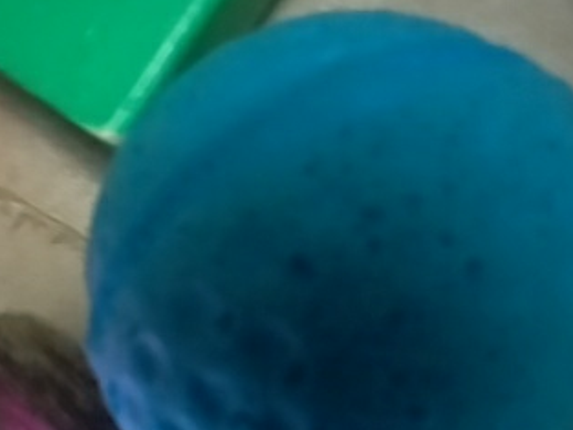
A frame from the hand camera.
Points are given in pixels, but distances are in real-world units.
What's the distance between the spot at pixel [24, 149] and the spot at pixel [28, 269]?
The distance of the spot at pixel [24, 149] from the spot at pixel [28, 269] is about 0.6 in.

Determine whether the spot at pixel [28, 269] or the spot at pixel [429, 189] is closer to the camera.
In the depth comparison of the spot at pixel [28, 269] and the spot at pixel [429, 189], the closer one is the spot at pixel [429, 189].

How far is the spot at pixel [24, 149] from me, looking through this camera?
The depth at the spot at pixel [24, 149] is 2.7 in.

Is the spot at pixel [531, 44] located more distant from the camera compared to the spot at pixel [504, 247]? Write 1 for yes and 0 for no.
1

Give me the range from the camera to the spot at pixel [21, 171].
The spot at pixel [21, 171] appears at a camera distance of 2.7 in.

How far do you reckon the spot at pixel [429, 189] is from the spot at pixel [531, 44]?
The direct distance between the spot at pixel [429, 189] and the spot at pixel [531, 44] works out to 1.7 in.

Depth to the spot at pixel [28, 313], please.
The estimated depth of the spot at pixel [28, 313] from the camera is 2.6 in.

